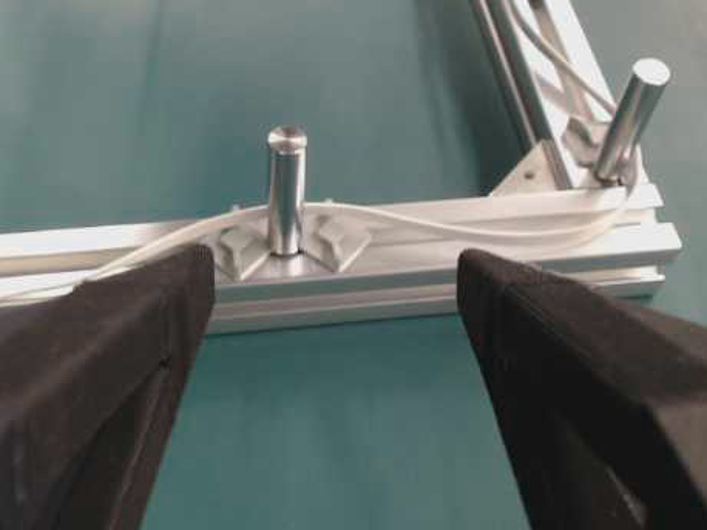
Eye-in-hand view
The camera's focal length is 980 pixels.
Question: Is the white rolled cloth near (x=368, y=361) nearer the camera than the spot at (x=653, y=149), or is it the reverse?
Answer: no white rolled cloth in this image

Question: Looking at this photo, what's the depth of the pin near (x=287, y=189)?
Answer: 30.6 centimeters

